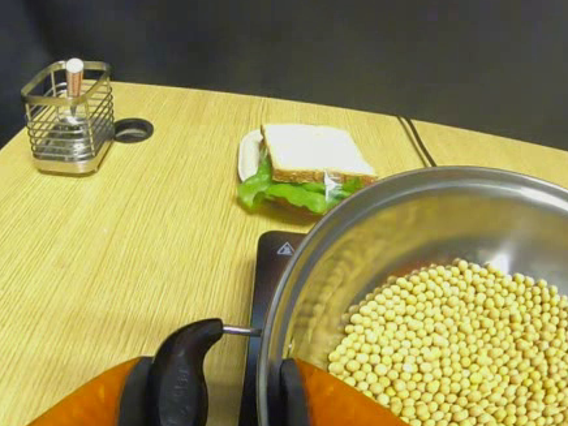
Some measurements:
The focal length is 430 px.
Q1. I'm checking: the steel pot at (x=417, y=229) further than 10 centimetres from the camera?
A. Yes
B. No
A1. A

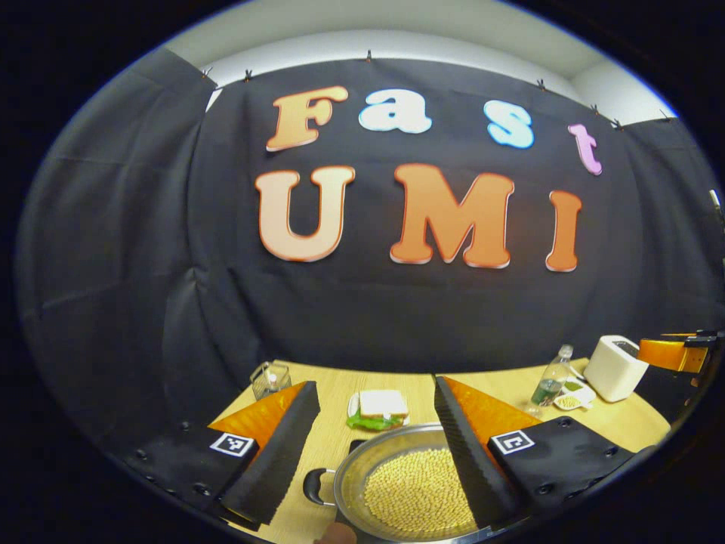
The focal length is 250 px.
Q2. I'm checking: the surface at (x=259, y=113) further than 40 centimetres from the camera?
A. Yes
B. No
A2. A

